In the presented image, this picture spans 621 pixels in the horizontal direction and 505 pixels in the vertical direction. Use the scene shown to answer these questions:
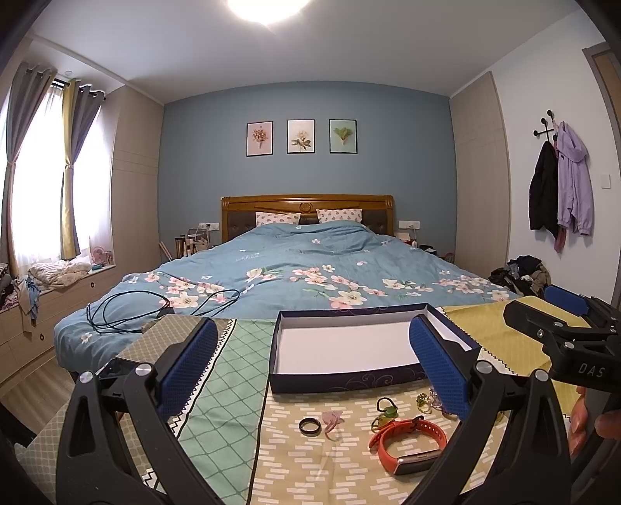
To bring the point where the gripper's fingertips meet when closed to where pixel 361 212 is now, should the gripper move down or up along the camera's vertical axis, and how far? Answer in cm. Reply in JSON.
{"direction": "up", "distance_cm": 41.4}

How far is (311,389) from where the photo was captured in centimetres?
25.3

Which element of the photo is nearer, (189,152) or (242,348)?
(242,348)

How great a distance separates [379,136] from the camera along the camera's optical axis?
7.701 feet

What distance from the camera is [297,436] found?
0.604 feet

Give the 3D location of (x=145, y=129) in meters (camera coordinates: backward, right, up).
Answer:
(-2.023, -1.970, 1.413)

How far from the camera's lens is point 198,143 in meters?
2.38

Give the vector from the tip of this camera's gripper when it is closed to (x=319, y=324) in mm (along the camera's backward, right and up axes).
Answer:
(-298, 12, -101)

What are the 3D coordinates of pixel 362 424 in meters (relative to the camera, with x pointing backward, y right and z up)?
(-0.199, 0.052, -0.184)

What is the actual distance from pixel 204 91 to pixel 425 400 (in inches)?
127.91

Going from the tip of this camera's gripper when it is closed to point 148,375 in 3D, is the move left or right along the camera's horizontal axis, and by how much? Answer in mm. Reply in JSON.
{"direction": "left", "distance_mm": 54}

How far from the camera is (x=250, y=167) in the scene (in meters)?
2.42

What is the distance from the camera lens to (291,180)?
2441mm

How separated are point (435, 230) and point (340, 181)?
1.24 m

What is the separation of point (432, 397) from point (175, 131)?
3271 mm

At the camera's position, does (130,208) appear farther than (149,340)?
Yes

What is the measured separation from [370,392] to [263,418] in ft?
0.43

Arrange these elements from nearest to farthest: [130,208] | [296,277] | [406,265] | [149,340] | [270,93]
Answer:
[149,340]
[296,277]
[406,265]
[130,208]
[270,93]

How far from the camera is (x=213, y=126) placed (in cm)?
234.2

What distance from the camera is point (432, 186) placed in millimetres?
2426

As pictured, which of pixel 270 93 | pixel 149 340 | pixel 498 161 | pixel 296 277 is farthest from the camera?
pixel 270 93

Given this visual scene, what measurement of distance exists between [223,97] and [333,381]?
3028 millimetres

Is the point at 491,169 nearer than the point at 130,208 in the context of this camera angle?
Yes

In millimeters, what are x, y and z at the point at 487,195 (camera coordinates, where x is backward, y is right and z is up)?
(-1861, 1722, 546)

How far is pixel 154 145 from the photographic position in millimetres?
2269

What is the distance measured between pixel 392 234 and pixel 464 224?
90.9 centimetres

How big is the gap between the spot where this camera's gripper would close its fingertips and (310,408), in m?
0.17
